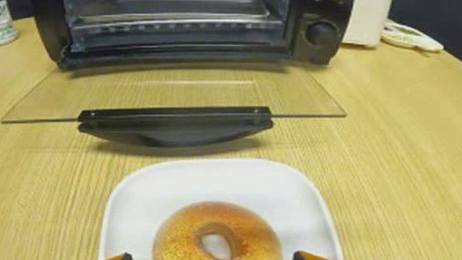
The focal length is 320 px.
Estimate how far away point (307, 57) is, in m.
0.37
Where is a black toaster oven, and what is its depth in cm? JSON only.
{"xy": [192, 3], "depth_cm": 41.0}
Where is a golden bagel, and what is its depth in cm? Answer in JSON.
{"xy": [216, 251], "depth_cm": 18.7}
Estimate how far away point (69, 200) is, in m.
0.22
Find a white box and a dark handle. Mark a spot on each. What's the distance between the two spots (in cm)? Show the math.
White box: at (370, 10), depth ≈ 41.7 cm
Dark handle: at (174, 125), depth ≈ 24.1 cm
Gap in the image plane ≈ 36.8 cm
Depth gap = 41.7 − 24.1 = 17.6 cm
Distance = √(gap in the image plane² + depth gap²) = √(36.8² + 17.6²) = 40.8 cm
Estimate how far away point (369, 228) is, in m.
0.20
